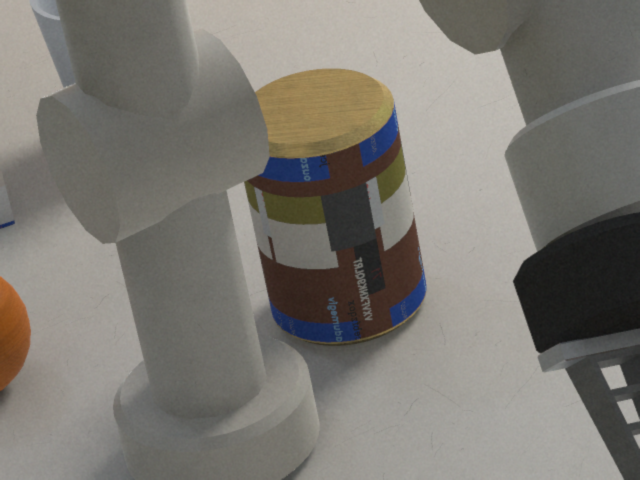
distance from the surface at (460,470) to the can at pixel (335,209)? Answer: Approx. 0.13 m.
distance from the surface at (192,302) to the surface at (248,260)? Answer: Approx. 0.20 m.
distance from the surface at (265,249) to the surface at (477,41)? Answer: Approx. 0.38 m.
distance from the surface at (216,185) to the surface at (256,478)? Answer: Approx. 0.14 m.
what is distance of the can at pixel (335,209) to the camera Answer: Approx. 1.31 m.
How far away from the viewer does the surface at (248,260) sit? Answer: Approx. 1.43 m.
